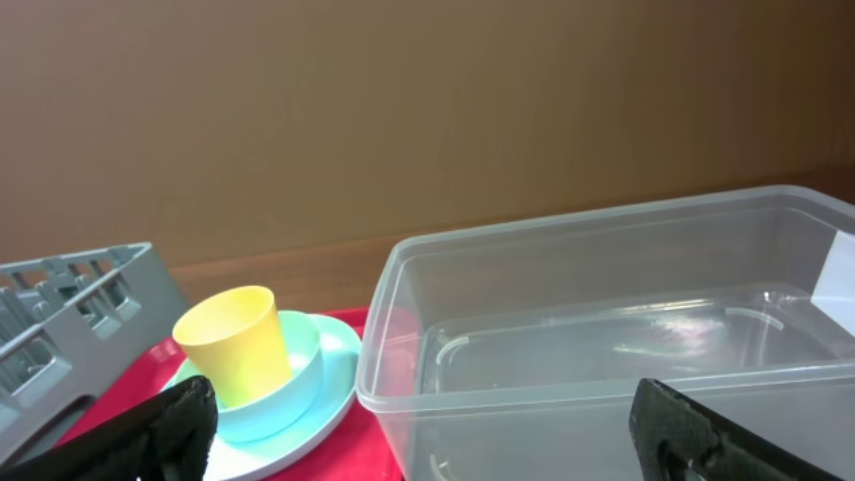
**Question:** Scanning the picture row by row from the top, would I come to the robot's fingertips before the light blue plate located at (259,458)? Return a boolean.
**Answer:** True.

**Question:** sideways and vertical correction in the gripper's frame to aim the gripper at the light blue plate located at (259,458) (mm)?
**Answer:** 119 mm to the left / 203 mm down.

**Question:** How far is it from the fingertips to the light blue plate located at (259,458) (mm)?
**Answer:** 276 mm.

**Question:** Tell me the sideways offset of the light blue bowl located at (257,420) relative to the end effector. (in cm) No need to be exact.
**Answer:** 12 cm to the left.

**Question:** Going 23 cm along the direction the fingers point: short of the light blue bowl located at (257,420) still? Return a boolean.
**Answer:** False

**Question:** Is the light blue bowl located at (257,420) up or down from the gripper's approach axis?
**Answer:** Down.

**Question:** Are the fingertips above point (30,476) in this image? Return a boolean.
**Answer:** True.

